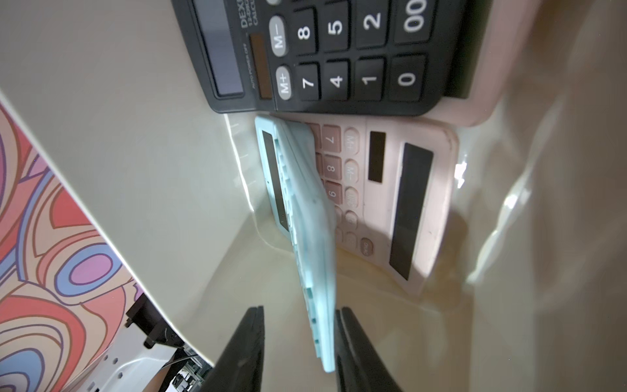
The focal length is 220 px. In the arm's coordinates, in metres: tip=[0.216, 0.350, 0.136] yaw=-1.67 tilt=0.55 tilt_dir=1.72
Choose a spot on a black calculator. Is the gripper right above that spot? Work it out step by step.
Black calculator: pixel (345, 56)
Spot straight below the gripper: (311, 308)
Error right in the picture ≈ -0.023 m, after correcting for the viewing angle (in raw pixels, the point is right of the landing spot)
Error up in the picture ≈ 0.087 m
Picture right, in the arm's axes = (cos(yaw), sin(yaw)) = (cos(-1.67), sin(-1.67)) = (-0.099, -0.995)
Picture up, in the arm's axes = (-sin(yaw), cos(yaw)) = (0.995, -0.099)
Move = error right × picture right + error up × picture up = -0.023 × (-0.099, -0.995) + 0.087 × (0.995, -0.099) = (0.089, 0.014) m
New position = tip + move = (0.216, 0.350) + (0.089, 0.014) = (0.305, 0.364) m
Length of the move = √(0.089² + 0.014²) = 0.090 m
Lined up (within 0.02 m)? 0.090 ≥ 0.02, so no
